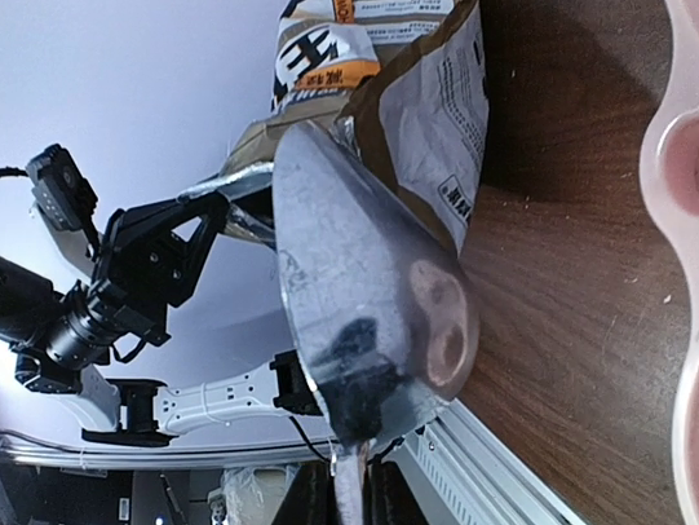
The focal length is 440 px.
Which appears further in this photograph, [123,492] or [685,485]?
[123,492]

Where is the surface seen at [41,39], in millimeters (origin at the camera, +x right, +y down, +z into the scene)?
(-502, -359, 525)

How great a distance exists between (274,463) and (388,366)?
77.6 centimetres

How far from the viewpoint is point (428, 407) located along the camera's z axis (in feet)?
0.284

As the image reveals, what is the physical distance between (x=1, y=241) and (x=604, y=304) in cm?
83.3

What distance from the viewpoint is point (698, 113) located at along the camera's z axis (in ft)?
0.366

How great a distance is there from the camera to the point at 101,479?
2.531 ft

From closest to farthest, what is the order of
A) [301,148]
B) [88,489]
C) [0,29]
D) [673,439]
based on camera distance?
1. [301,148]
2. [673,439]
3. [0,29]
4. [88,489]

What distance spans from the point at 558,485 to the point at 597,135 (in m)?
0.232

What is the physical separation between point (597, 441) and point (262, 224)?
10.12 inches

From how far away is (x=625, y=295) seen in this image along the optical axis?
8.17 inches

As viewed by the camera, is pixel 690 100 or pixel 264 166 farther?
pixel 264 166

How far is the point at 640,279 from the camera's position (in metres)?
0.197

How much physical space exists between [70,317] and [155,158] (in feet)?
1.345

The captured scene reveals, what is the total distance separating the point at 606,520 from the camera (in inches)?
8.15

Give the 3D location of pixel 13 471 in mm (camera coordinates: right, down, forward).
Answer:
(-726, 464, 683)

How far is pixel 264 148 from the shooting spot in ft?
0.744

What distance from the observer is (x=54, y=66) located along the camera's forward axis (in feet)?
1.787

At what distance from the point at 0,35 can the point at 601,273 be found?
0.870m

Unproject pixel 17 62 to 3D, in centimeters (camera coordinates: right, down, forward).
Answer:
(-54.6, -32.3, 52.2)

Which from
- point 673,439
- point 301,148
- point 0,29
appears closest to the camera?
point 301,148

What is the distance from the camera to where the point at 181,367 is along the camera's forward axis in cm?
73.0

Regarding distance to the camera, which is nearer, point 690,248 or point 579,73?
point 690,248
